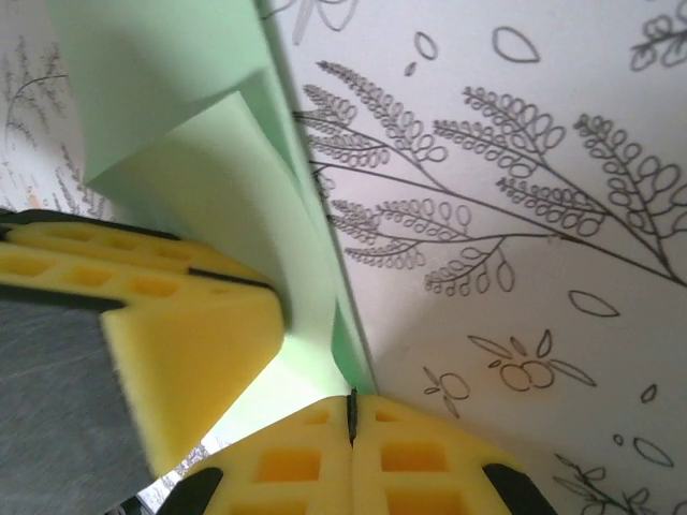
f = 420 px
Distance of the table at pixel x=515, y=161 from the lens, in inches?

2.3

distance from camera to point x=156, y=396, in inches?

2.9

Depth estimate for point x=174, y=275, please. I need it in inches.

3.6

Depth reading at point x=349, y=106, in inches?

2.9

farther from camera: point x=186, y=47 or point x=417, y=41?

point x=186, y=47

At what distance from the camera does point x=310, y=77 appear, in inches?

3.1

